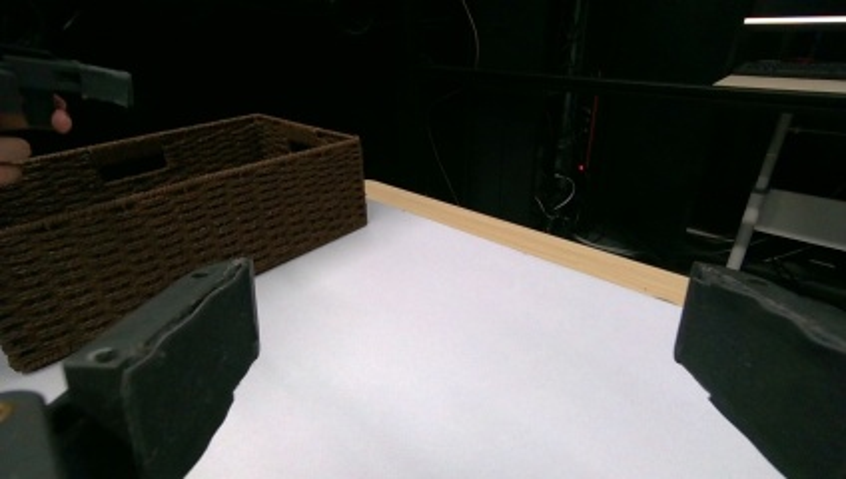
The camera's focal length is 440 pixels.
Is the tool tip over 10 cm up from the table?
Yes.
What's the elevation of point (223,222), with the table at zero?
Approx. 7.7 cm.
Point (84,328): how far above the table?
Approx. 2.3 cm.
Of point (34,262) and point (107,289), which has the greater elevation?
Point (34,262).
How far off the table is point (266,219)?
Approx. 6.5 cm.
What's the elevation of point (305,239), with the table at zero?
Approx. 2.2 cm.
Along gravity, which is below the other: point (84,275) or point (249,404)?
Point (249,404).
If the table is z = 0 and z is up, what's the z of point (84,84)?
Approx. 22.2 cm.
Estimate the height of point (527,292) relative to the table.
Approx. 0.0 cm.
